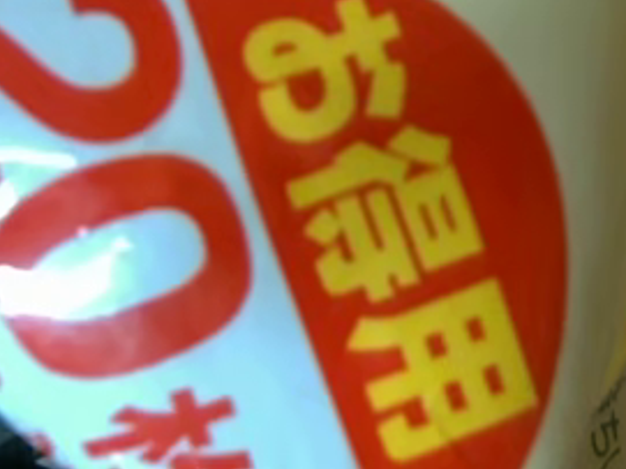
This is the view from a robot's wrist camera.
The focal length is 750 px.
**Question:** How far into the scene is pixel (243, 135), counting from the camera in m? Answer in a sentence.
**Answer:** The estimated depth of pixel (243, 135) from the camera is 0.063 meters.

**Question:** Depth reading at pixel (488, 58) in m? Answer in a sentence.
**Answer:** The distance from the camera to pixel (488, 58) comes out to 0.063 meters.

**Question:** I'd like to know the distance between pixel (243, 135) and pixel (488, 58). (in m) Answer in a sentence.
**Answer:** A straight line from pixel (243, 135) to pixel (488, 58) would be 0.022 meters long.

**Question:** What's the camera depth reading for pixel (546, 91) in m? Answer in a sentence.
**Answer:** The photo places pixel (546, 91) at a depth of 0.064 meters.

**Question:** What depth would a depth sensor at the camera report for pixel (564, 331) in m? Answer in a sentence.
**Answer:** The range from the camera to pixel (564, 331) is 0.064 meters.

**Question:** Checking: how far is pixel (564, 331) from pixel (546, 91) in m? Answer in a sentence.
**Answer:** The segment joining pixel (564, 331) and pixel (546, 91) has a length of 0.021 meters.

**Question:** How far into the scene is pixel (306, 79), counting from the camera in m? Answer in a sentence.
**Answer:** In camera coordinates, pixel (306, 79) has a depth of 0.063 meters.

